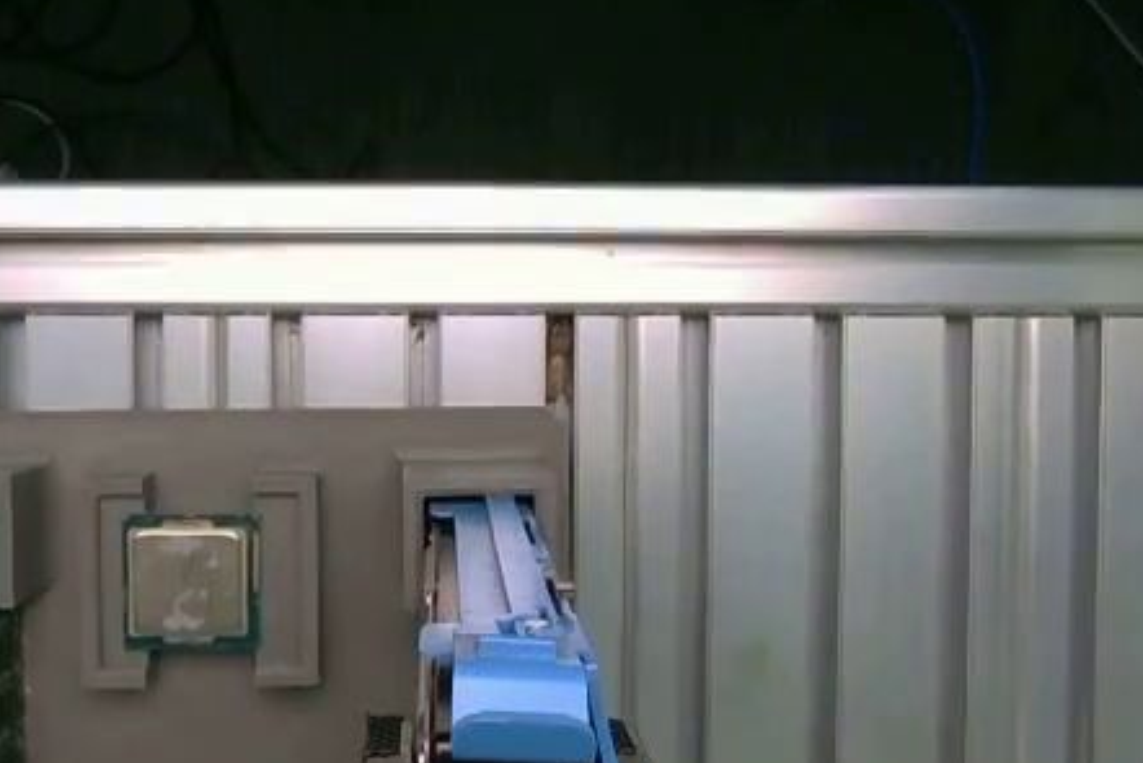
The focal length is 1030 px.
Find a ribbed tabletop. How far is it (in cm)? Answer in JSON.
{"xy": [919, 552], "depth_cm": 30.2}
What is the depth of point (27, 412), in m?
0.28
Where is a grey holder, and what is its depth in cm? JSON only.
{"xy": [327, 461], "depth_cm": 28.6}
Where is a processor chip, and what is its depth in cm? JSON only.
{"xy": [190, 585], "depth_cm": 27.4}
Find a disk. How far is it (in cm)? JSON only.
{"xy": [518, 717], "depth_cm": 12.9}
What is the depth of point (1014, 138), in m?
1.13
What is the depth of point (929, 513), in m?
0.30
